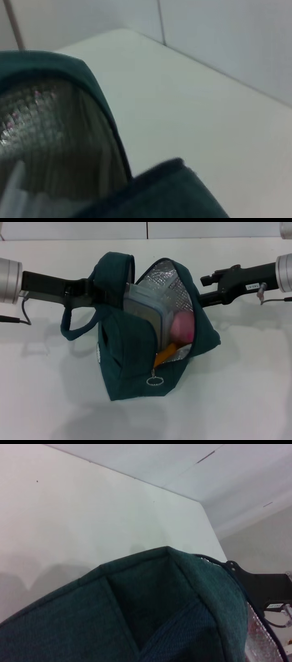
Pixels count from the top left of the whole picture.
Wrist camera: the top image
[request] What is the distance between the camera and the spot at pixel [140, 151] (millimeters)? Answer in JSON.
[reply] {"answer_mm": 486}
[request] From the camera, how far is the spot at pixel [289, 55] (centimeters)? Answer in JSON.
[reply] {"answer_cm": 48.1}
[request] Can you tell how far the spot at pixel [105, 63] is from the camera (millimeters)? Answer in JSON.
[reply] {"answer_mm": 679}
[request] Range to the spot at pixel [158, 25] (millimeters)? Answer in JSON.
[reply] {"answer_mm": 666}
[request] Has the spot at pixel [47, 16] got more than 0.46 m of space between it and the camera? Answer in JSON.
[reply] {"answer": true}
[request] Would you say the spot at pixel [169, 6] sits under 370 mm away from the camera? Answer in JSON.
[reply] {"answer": false}
